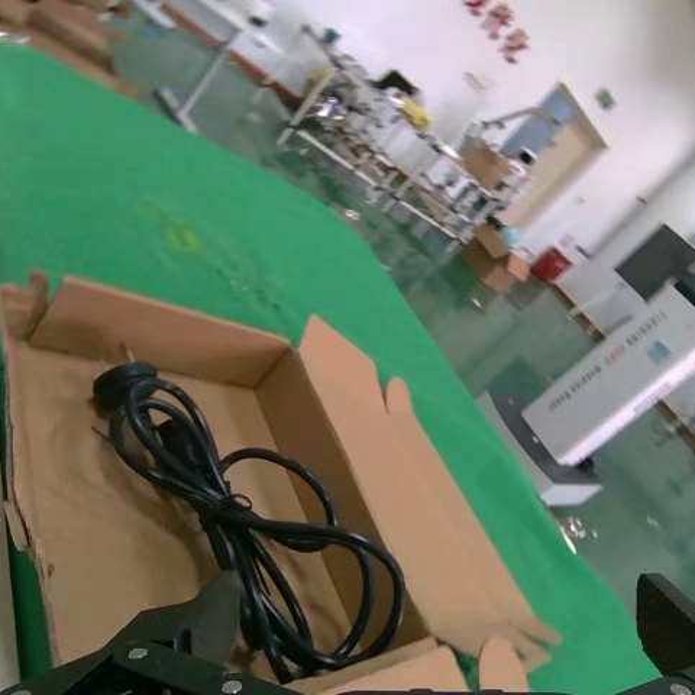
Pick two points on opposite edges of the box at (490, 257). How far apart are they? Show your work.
Real size ≈ 56.7 cm
Edges: (473, 240), (514, 281)
Apparent size = √((514 - 473)² + (281 - 240)²) = 58 px
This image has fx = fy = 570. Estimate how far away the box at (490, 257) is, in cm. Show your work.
Distance = focal length × real size / apparent size = 570 × 56.7 / 58 = 557.2 cm
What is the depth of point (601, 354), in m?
2.373
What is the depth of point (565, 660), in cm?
49.5
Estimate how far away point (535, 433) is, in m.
2.470
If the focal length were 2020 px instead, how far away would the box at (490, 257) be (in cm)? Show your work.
Distance = focal length × real size / apparent size = 2020 × 56.7 / 58 = 1974.7 cm
